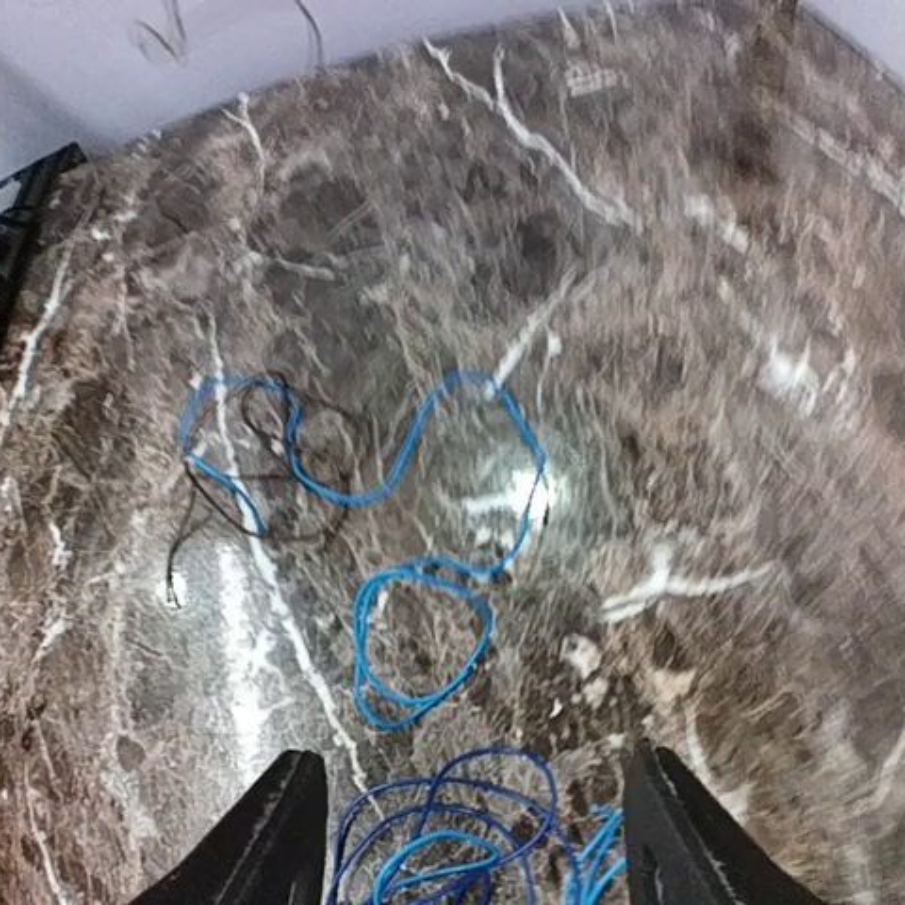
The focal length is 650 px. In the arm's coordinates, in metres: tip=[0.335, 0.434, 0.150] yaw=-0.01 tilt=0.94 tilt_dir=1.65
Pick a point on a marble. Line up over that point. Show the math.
Marble: at (789, 347)
Spot straight below the gripper: (525, 773)
Offset right in the image ~ 0.133 m
Offset up in the image ~ 0.176 m
Image right, in the arm's axes = (cos(yaw), sin(yaw)) = (cos(-0.01), sin(-0.01)) = (1.000, -0.010)
Image up, in the arm's axes = (-sin(yaw), cos(yaw)) = (0.010, 1.000)
Move = offset right * image right + offset up * image up = 0.133 * (1.000, -0.010) + 0.176 * (0.010, 1.000) = (0.135, 0.175) m
New position = tip + move = (0.335, 0.434) + (0.135, 0.175) = (0.470, 0.609) m
Length of the move = sqrt(0.135**2 + 0.175**2) = 0.221 m
Lined up to begin with (within 0.02 m)? 0.221 >= 0.02, so no
